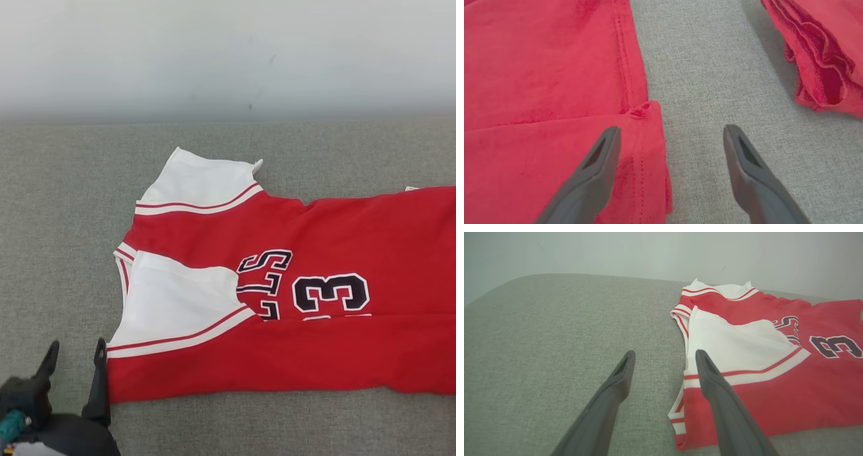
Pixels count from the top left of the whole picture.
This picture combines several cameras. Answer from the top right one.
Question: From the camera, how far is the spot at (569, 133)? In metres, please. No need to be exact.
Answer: About 0.16 m.

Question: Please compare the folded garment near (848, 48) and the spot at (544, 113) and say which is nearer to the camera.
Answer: I'd say the folded garment near (848, 48).

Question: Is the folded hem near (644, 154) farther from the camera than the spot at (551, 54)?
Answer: no

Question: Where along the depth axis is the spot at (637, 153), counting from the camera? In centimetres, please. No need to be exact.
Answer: 15 cm or so.

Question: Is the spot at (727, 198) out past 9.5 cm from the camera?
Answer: yes

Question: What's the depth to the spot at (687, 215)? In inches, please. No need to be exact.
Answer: 6 in, roughly.

